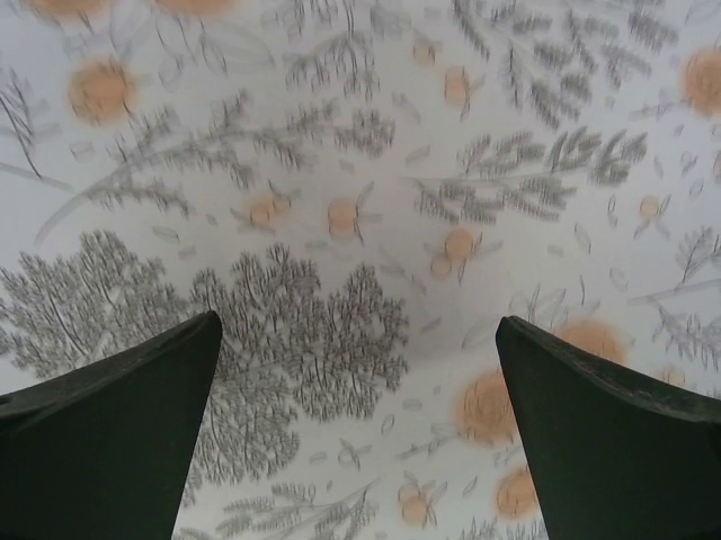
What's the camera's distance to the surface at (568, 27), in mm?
That's 182 mm.
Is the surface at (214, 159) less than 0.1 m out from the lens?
no
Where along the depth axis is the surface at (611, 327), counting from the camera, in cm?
19.0 cm.
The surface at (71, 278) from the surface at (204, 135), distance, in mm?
Best guess: 67 mm.
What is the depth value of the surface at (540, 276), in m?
0.183 m or so.
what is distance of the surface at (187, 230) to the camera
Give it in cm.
I'd say 15.7 cm.
